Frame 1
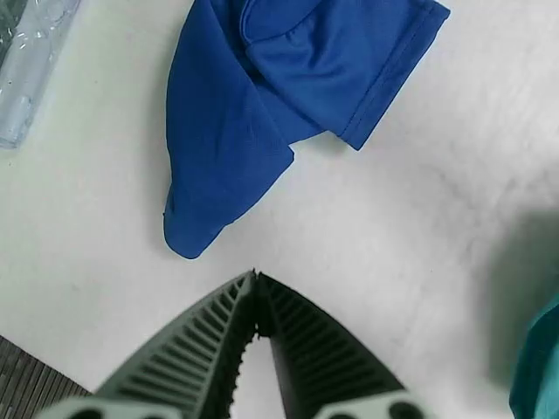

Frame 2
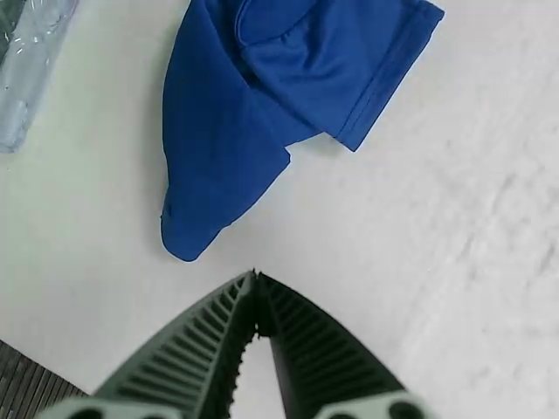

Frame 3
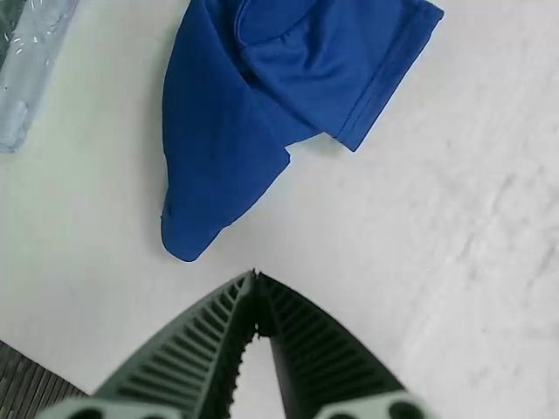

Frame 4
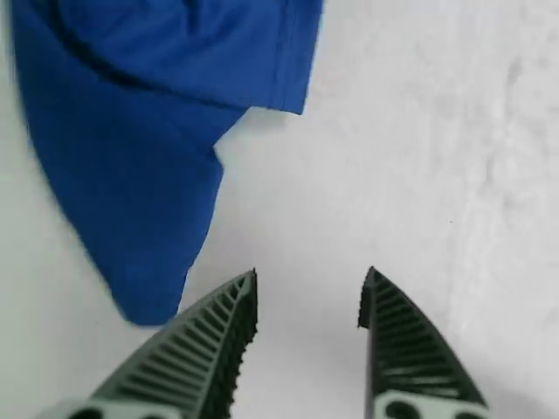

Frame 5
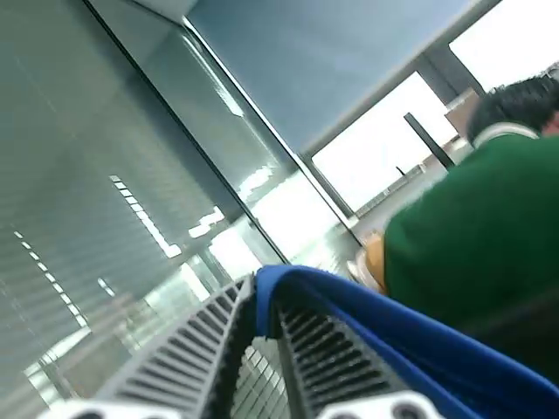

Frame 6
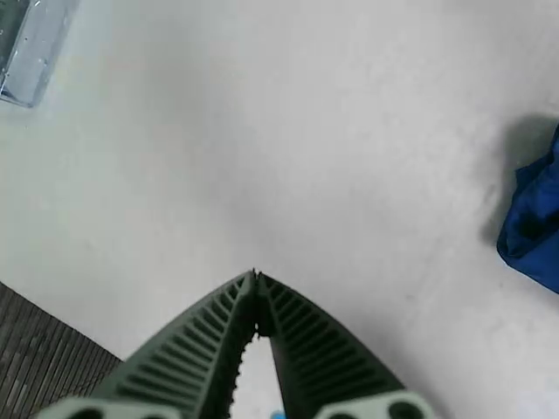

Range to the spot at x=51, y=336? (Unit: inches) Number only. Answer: 47.7
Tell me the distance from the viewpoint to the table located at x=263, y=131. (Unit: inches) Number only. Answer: 11.7
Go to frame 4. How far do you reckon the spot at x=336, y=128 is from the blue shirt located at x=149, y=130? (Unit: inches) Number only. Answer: 3.8
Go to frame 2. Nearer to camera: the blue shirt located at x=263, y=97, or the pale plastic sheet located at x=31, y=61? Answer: blue shirt
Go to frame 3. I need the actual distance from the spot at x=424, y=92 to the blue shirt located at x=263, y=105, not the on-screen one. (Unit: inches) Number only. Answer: 4.5
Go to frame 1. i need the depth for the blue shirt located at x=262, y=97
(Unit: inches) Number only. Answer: 9.9
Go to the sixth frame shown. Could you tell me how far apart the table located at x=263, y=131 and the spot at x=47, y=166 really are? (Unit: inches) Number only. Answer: 7.6
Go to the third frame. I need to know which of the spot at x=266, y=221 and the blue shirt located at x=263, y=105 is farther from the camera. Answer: spot at x=266, y=221
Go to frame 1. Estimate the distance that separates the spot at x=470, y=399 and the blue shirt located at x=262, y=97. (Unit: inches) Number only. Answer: 9.6
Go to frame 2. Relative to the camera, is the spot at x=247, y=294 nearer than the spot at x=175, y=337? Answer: no
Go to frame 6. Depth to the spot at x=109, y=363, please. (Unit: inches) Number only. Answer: 46.3
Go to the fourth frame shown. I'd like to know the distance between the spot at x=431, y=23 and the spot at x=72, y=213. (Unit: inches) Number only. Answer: 7.8
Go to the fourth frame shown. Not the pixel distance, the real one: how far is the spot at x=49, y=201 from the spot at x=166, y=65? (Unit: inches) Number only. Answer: 5.3
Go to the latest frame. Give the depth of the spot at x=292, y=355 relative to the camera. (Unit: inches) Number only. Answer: 3.6
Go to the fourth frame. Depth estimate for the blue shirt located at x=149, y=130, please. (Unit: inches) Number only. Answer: 7.0
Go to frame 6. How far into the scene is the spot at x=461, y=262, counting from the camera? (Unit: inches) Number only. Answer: 10.5
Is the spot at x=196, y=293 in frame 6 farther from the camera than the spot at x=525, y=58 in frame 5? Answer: no
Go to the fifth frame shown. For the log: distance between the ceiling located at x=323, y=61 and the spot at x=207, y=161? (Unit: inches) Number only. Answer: 60.8
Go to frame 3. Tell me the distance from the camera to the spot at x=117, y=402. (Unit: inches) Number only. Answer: 2.9
